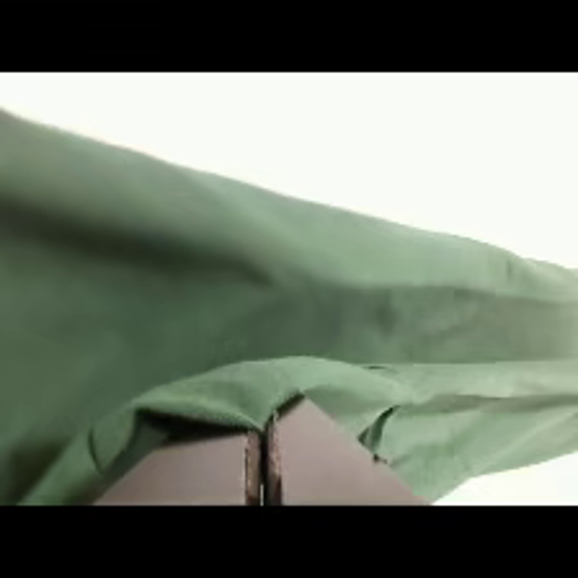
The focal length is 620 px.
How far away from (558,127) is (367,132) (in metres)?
0.217

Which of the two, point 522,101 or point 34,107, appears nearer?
point 34,107

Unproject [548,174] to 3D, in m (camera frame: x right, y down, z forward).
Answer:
(0.205, -0.092, 0.455)

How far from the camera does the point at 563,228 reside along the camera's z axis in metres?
0.503

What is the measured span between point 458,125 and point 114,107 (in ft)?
0.724

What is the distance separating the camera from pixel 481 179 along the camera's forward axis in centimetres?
39.2

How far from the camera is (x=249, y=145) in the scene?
25.9cm

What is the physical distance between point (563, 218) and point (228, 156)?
35.2 centimetres

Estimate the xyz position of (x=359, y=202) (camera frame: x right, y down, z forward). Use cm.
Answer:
(4.6, -4.9, 31.7)

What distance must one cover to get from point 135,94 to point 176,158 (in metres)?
0.028

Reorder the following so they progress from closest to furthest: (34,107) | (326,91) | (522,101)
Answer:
1. (34,107)
2. (326,91)
3. (522,101)

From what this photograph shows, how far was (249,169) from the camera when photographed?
0.856 feet

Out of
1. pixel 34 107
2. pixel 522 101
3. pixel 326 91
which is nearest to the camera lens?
pixel 34 107

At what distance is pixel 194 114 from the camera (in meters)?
0.237

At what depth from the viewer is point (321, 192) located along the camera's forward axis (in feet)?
0.968

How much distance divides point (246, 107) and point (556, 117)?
0.288 m

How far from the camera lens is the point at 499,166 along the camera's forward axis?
40.3cm

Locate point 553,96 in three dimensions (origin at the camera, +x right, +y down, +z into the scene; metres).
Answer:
(0.197, -0.140, 0.429)

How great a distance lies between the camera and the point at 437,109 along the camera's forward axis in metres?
0.341

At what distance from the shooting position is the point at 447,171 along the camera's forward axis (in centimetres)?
36.4

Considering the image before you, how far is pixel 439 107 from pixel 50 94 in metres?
0.221

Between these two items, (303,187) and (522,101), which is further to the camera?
(522,101)
